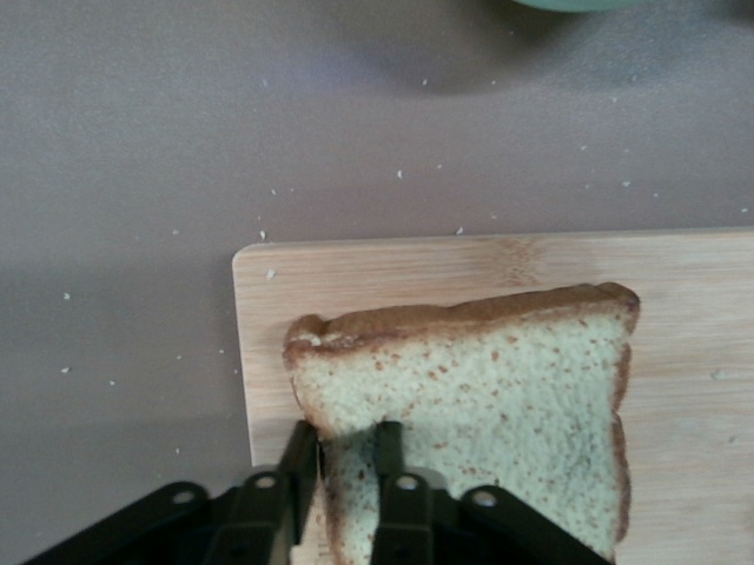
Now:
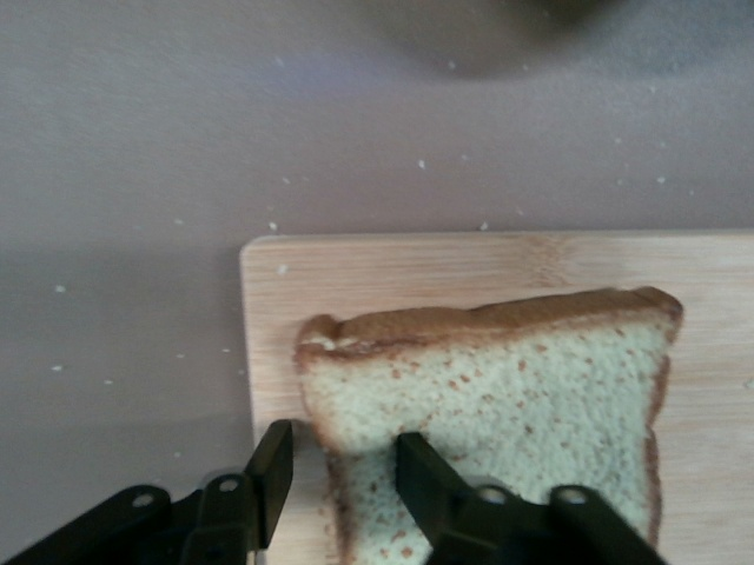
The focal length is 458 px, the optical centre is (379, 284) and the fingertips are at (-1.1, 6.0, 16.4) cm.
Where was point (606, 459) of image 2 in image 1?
[576, 444]
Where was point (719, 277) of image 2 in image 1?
[682, 273]
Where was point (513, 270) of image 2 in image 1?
[486, 270]
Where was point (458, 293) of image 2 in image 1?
[436, 293]
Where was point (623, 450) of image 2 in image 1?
[592, 434]
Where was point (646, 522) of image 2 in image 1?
[617, 503]
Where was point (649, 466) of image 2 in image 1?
[617, 449]
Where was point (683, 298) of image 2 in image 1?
[647, 293]
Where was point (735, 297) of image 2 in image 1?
[698, 292]
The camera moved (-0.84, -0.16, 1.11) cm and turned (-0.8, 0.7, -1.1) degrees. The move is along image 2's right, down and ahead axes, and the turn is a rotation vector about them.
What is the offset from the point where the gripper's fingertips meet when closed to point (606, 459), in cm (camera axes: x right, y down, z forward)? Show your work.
Match in image 1: (576, 444)
Lens distortion: small
Corrected for the turn = (576, 444) rotated by (0.8, -0.7, 1.1) degrees = (565, 440)
Shift in x = 565 - 606 = -41 px
Pixels from centre = 565 - 379 = 186 px
Depth = (focal length * move right - pixels from centre * move ahead) / shift = (458 * (-0.84) - 186 * 1.11) / (-41) = (-384.72 - 206.46) / (-41) = -591.18 / (-41) = 14.4 cm
Right of the camera = (x - centre x) * depth / focal length = (606 - 379) * 14.4 / 458 = 7.1 cm
Down from the camera = (y - centre y) * depth / focal length = (459 - 284) * 14.4 / 458 = 5.5 cm
From the fingertips = (right, down, depth) - fingertips = (7.1, 5.5, 14.4) - (-1.1, 6.0, 16.4) = (8.2, -0.5, -2.0) cm
Between the fingers? no
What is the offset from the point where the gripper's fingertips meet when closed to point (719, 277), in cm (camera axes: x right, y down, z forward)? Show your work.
Match in image 1: (682, 273)
Lens distortion: small
Corrected for the turn = (682, 273) rotated by (0.8, -0.7, 1.1) degrees = (674, 272)
Shift in x = 674 - 719 = -45 px
Pixels from centre = 674 - 379 = 295 px
Depth = (focal length * move right - pixels from centre * move ahead) / shift = (458 * (-0.84) - 295 * 1.11) / (-45) = (-384.72 - 327.45) / (-45) = -712.17 / (-45) = 15.8 cm
Right of the camera ≈ 11.9 cm
Down from the camera ≈ -0.3 cm
From the fingertips = (right, down, depth) - fingertips = (11.9, -0.3, 15.8) - (-1.1, 6.0, 16.4) = (13.0, -6.3, -0.6) cm
Between the fingers? no
